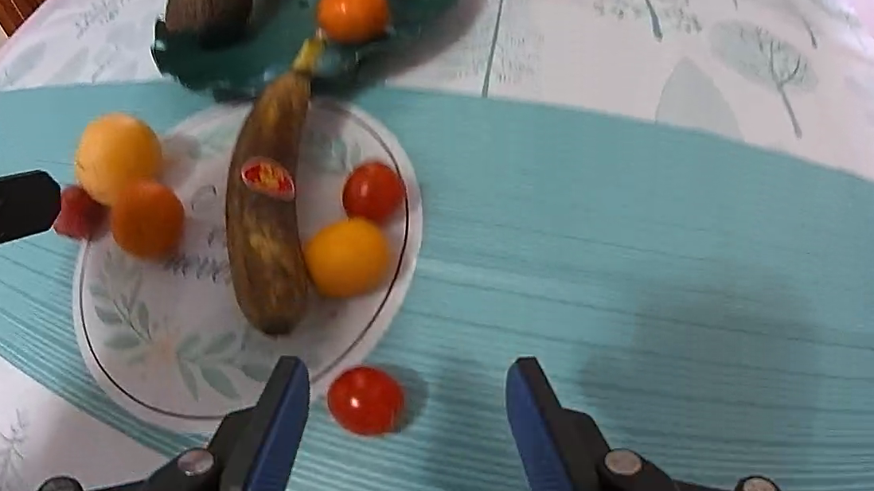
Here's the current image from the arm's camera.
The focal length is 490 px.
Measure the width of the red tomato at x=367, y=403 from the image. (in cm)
2.7 centimeters

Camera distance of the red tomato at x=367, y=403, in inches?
6.5 inches

